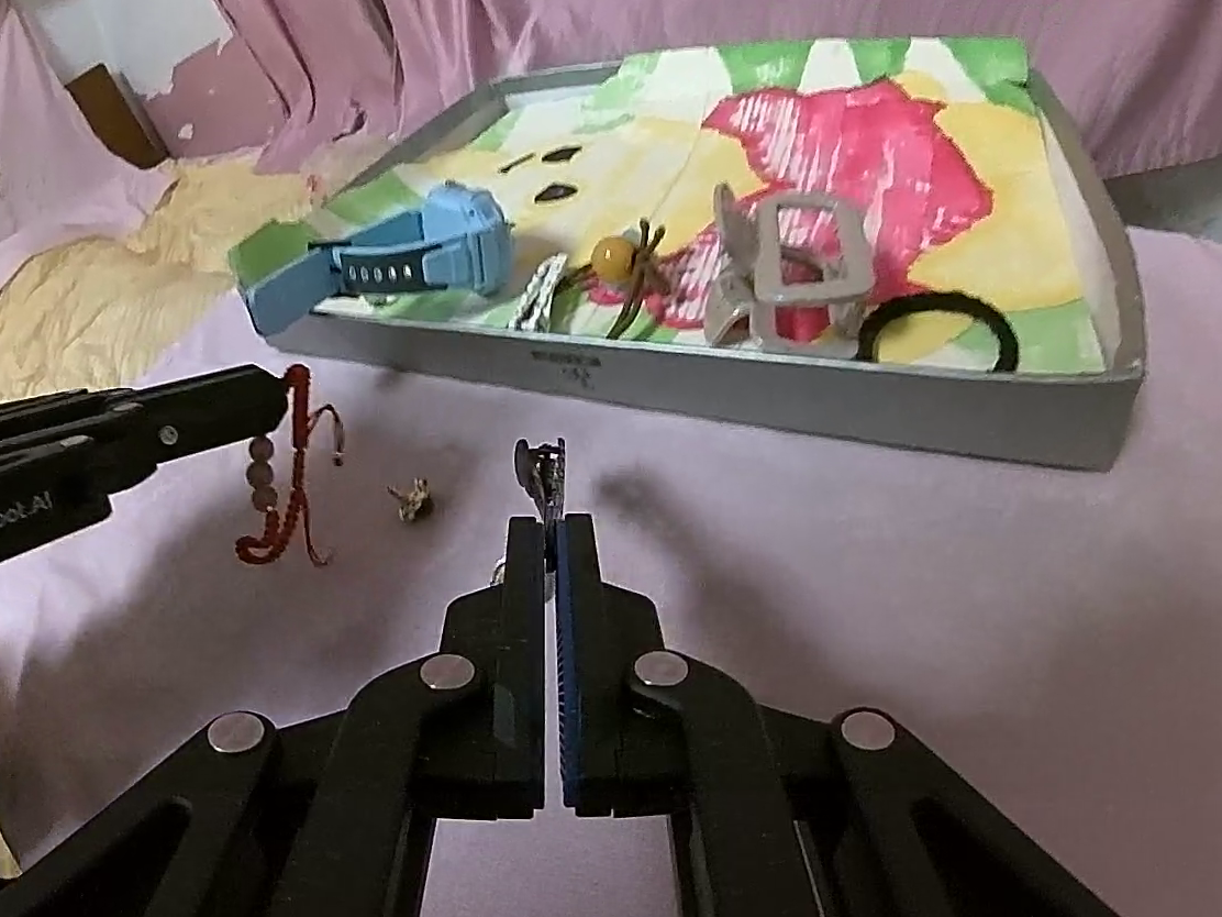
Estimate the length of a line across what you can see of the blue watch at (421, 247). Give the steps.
True size ≈ 9.4 cm
Edge pixels: (269, 276), (510, 231)
Size in pixels = √((510 - 269)² + (276 - 231)²) = 245 px
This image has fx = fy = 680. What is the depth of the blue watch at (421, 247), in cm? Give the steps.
Distance = focal length × true size / size in pixels = 680 × 9.4 / 245 = 26.1 cm
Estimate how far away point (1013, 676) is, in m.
0.112
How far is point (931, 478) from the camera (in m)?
0.159
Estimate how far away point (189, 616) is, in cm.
19.8
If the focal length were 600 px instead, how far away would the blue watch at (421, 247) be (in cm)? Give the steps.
Distance = focal length × true size / size in pixels = 600 × 9.4 / 245 = 23.0 cm
